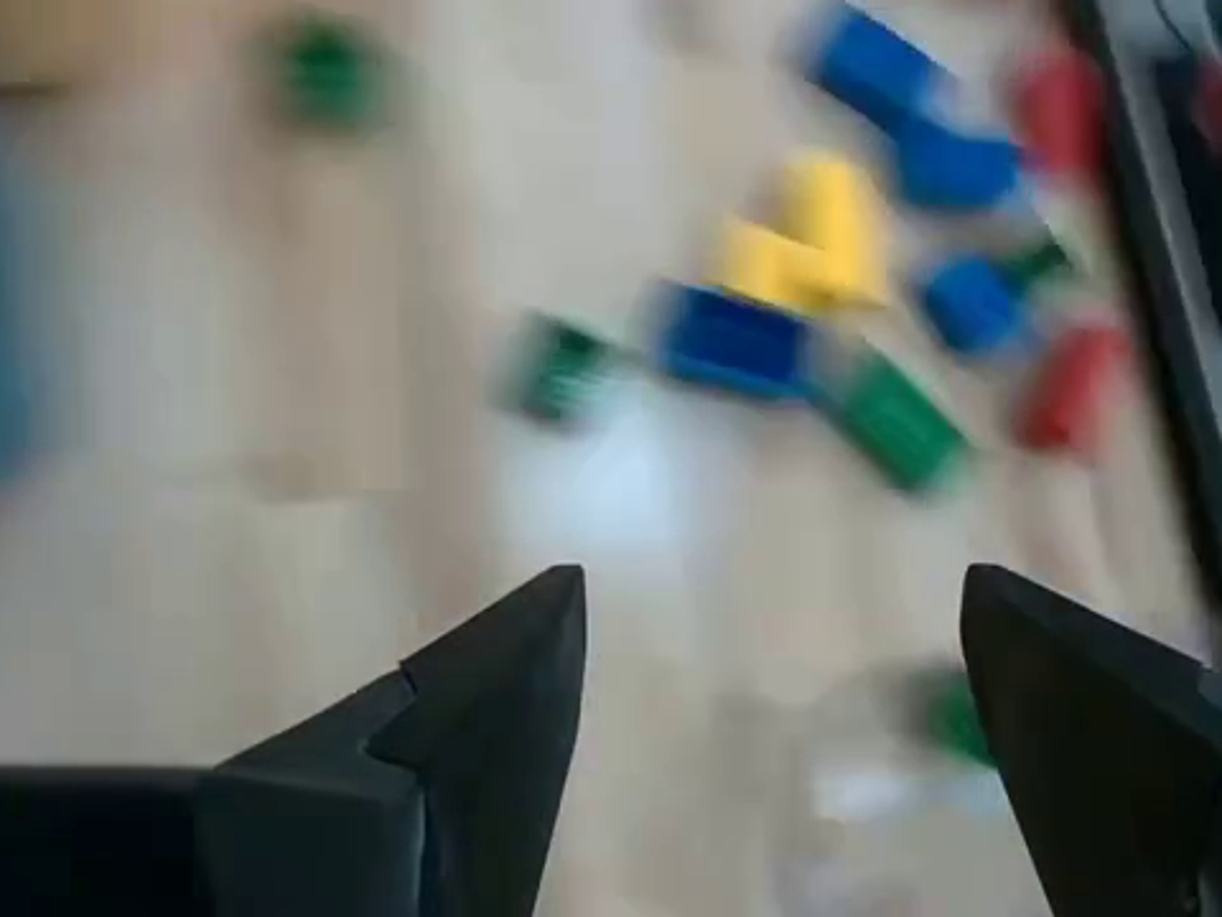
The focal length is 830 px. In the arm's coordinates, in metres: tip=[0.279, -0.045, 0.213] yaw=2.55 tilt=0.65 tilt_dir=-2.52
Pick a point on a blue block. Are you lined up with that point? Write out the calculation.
Blue block: pixel (737, 342)
Spot straight below the gripper: (575, 641)
Error right in the picture ~ 0.058 m
Error up in the picture ~ 0.117 m
Picture right, in the arm's axes = (cos(yaw), sin(yaw)) = (cos(2.55), sin(2.55)) = (-0.830, 0.558)
Picture up, in the arm's axes = (-sin(yaw), cos(yaw)) = (-0.558, -0.830)
Move = error right * picture right + error up * picture up = 0.058 * (-0.830, 0.558) + 0.117 * (-0.558, -0.830) = (-0.113, -0.065) m
New position = tip + move = (0.279, -0.045) + (-0.113, -0.065) = (0.166, -0.110) m
Length of the move = sqrt((-0.113)**2 + (-0.065)**2) = 0.130 m
Lined up (within 0.02 m)? 0.130 >= 0.02, so no
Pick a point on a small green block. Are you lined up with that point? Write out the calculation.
Small green block: pixel (889, 416)
Spot straight below the gripper: (575, 641)
Error right in the picture ~ 0.126 m
Error up in the picture ~ 0.093 m
Picture right, in the arm's axes = (cos(yaw), sin(yaw)) = (cos(2.55), sin(2.55)) = (-0.830, 0.558)
Picture up, in the arm's axes = (-sin(yaw), cos(yaw)) = (-0.558, -0.830)
Move = error right * picture right + error up * picture up = 0.126 * (-0.830, 0.558) + 0.093 * (-0.558, -0.830) = (-0.156, -0.007) m
New position = tip + move = (0.279, -0.045) + (-0.156, -0.007) = (0.123, -0.052) m
Length of the move = sqrt((-0.156)**2 + (-0.007)**2) = 0.156 m
Lined up (within 0.02 m)? 0.156 >= 0.02, so no
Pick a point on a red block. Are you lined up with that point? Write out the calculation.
Red block: pixel (1065, 408)
Spot straight below the gripper: (575, 641)
Error right in the picture ~ 0.214 m
Error up in the picture ~ 0.104 m
Picture right, in the arm's axes = (cos(yaw), sin(yaw)) = (cos(2.55), sin(2.55)) = (-0.830, 0.558)
Picture up, in the arm's axes = (-sin(yaw), cos(yaw)) = (-0.558, -0.830)
Move = error right * picture right + error up * picture up = 0.214 * (-0.830, 0.558) + 0.104 * (-0.558, -0.830) = (-0.236, 0.033) m
New position = tip + move = (0.279, -0.045) + (-0.236, 0.033) = (0.043, -0.012) m
Length of the move = sqrt((-0.236)**2 + 0.033**2) = 0.238 m
Lined up (within 0.02 m)? 0.238 >= 0.02, so no
